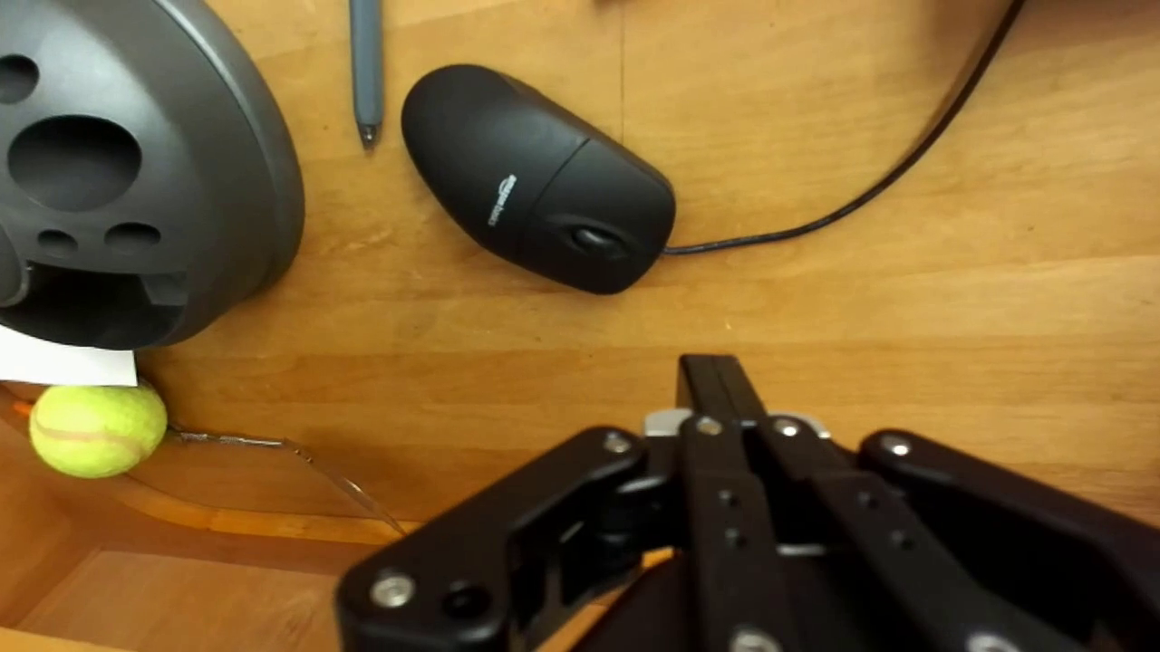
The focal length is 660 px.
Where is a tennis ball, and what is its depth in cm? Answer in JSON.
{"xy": [99, 430], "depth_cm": 36.7}
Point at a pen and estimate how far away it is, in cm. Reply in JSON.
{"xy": [366, 68], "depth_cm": 23.8}
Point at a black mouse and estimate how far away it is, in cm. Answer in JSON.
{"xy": [540, 176], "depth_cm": 22.2}
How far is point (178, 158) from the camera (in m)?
0.228
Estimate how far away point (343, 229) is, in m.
0.297
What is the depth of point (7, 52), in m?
0.203
